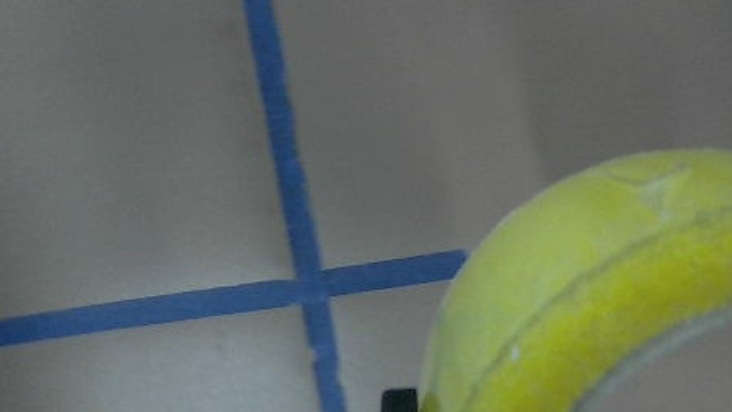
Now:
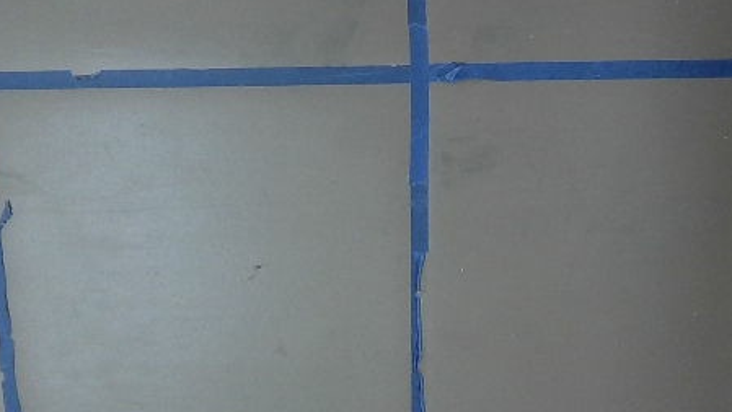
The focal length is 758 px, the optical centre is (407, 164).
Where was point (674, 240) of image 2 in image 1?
out of view
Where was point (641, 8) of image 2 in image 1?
out of view
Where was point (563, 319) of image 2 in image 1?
out of view
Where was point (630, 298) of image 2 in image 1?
out of view
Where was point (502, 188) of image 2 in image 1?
out of view
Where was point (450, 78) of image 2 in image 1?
out of view
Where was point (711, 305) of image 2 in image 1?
out of view
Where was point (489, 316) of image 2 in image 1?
out of view
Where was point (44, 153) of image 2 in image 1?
hidden
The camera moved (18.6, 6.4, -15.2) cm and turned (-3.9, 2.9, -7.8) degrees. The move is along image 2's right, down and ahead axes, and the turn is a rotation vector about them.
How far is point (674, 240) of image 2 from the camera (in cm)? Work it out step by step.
In image 1: out of view, so can't triangulate
Depth: about 43.3 cm
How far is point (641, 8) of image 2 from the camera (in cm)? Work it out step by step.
In image 1: out of view, so can't triangulate
Depth: about 40.7 cm
